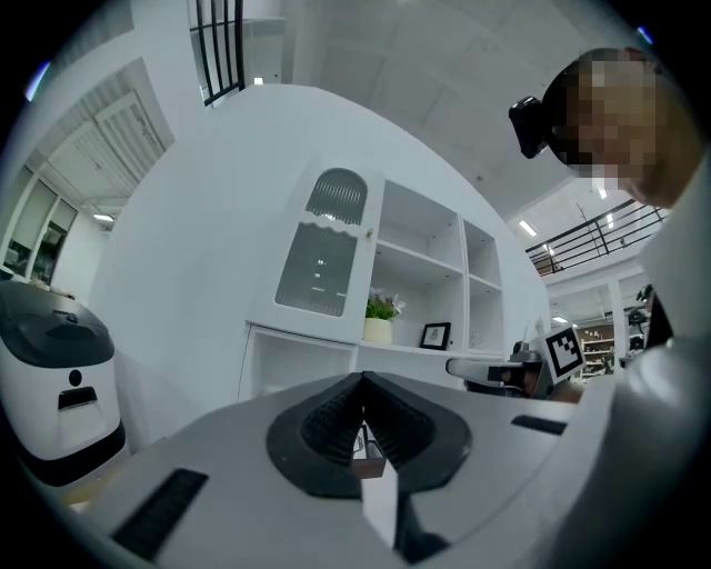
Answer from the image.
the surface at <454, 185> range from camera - 1211 millimetres
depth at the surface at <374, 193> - 558 millimetres
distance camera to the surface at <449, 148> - 3215 millimetres
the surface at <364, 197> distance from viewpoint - 546 millimetres
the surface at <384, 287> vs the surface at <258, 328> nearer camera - the surface at <258, 328>
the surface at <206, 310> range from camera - 528 millimetres
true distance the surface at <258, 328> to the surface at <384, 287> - 529 millimetres
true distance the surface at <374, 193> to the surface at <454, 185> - 1152 millimetres
